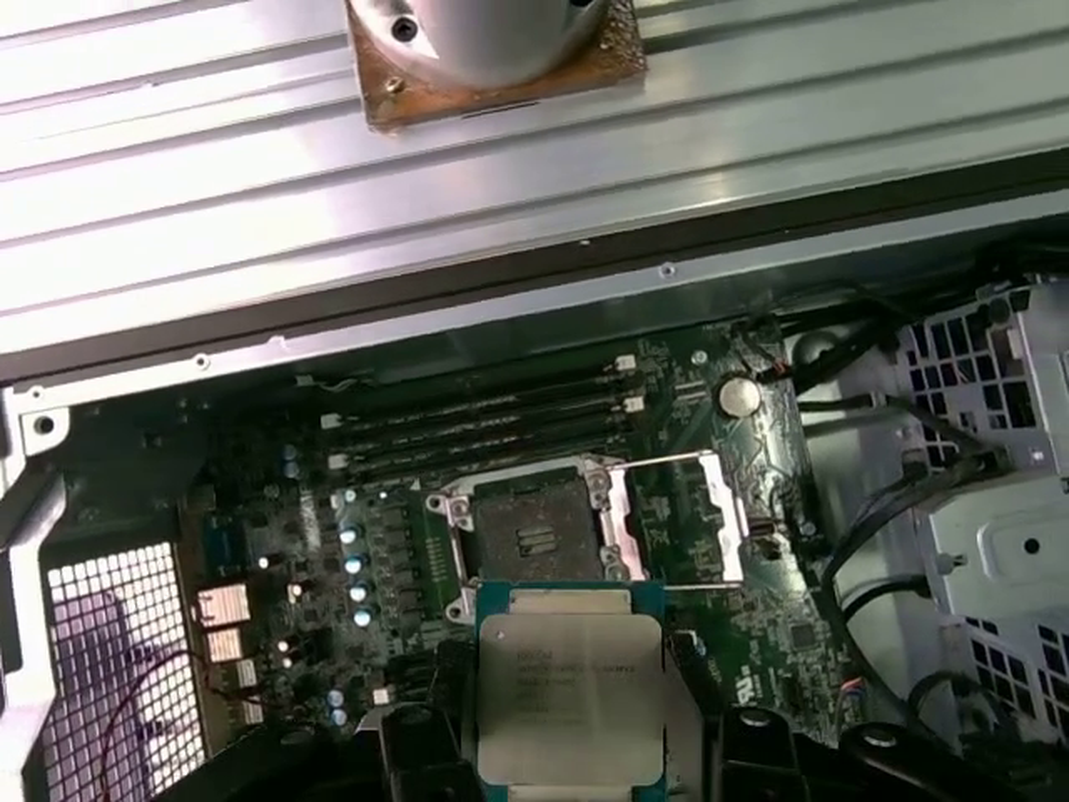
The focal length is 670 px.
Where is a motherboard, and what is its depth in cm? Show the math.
Position in the image: (354, 510)
Edges: (200, 602), (818, 527)
Size in the image = √((818 − 200)² + (602 − 527)²) = 623 px
True size ≈ 30.0 cm
Depth = focal length × true size / size in the image = 670 × 30.0 / 623 = 32.3 cm
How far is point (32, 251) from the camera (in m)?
0.37
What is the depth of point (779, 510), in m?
0.33
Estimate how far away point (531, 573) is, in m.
0.33
